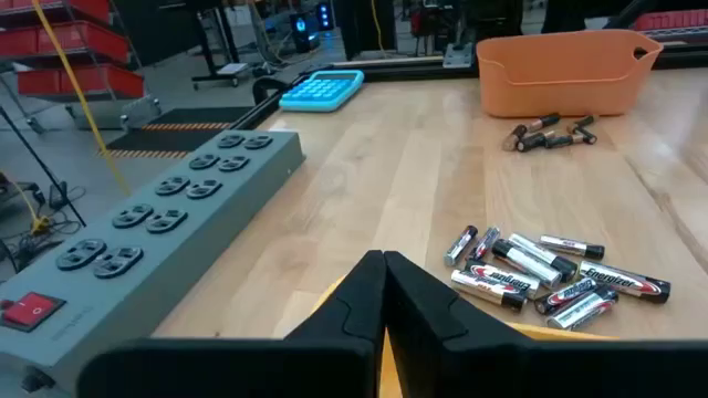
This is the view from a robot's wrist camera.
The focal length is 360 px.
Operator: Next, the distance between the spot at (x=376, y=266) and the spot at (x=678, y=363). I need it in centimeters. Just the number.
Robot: 6.1
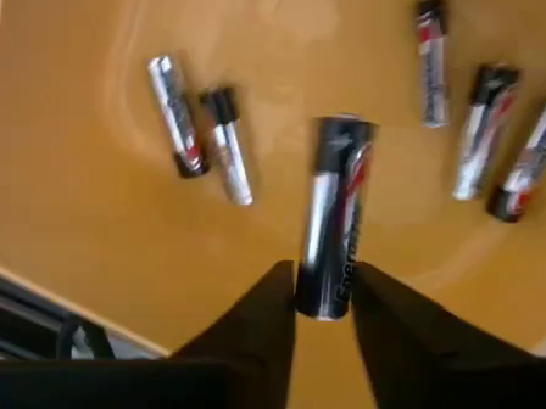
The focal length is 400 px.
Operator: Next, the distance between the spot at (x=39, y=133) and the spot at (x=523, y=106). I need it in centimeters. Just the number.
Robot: 17.8
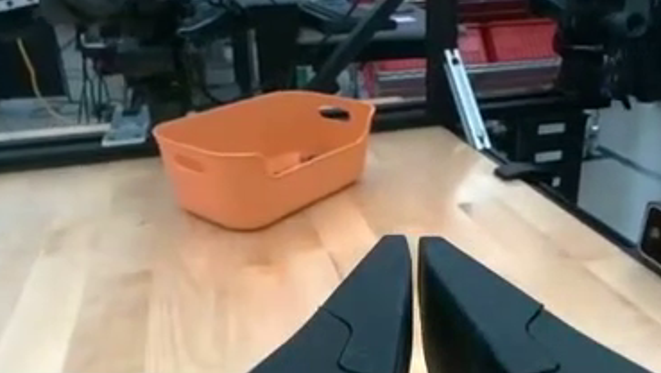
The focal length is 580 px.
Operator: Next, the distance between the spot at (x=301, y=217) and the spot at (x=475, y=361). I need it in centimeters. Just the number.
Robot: 47.6
